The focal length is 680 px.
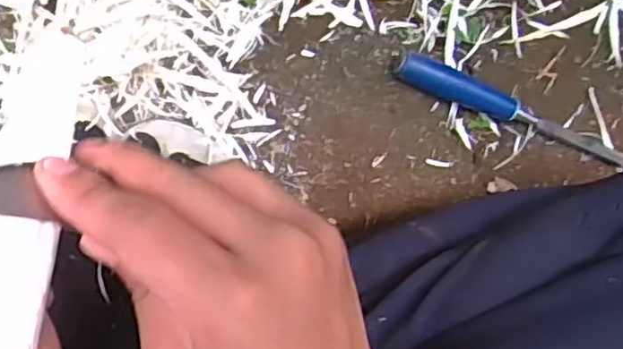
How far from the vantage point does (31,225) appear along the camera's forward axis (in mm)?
224

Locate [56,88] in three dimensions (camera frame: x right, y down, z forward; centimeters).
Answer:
(-18.5, -6.3, 49.7)

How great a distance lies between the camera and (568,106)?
58.7 cm

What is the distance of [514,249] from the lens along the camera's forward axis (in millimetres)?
351

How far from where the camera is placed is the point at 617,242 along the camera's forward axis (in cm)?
32.4

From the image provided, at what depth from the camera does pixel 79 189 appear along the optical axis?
214 millimetres

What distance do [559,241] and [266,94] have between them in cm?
27.5

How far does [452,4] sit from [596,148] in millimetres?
177

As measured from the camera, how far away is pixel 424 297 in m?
0.369

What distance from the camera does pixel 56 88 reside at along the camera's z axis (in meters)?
0.497

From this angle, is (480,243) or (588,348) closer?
(588,348)

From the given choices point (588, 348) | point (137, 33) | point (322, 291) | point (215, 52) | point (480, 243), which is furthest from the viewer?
point (215, 52)

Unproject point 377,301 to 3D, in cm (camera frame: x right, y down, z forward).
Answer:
(3.8, 7.2, 38.4)

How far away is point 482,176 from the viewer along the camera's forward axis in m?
0.568

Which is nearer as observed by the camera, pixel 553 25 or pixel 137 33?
pixel 137 33

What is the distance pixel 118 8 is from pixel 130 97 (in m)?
0.066

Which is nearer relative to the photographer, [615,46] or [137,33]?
[137,33]

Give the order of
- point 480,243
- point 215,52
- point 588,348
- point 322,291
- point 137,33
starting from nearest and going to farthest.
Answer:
point 322,291
point 588,348
point 480,243
point 137,33
point 215,52

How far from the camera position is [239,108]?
53.1cm

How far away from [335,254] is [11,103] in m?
0.361

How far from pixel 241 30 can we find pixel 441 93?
16.9 centimetres

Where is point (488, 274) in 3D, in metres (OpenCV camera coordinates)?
(0.092, 0.052, 0.353)

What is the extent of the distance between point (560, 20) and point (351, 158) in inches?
8.79
